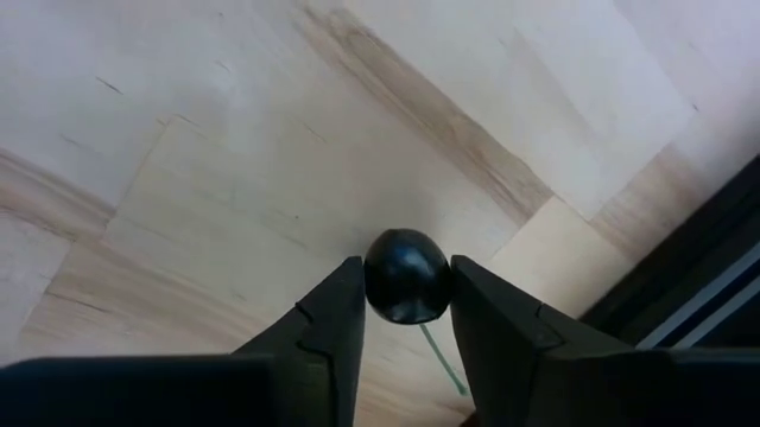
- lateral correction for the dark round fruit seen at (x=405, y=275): left: 0.4 centimeters
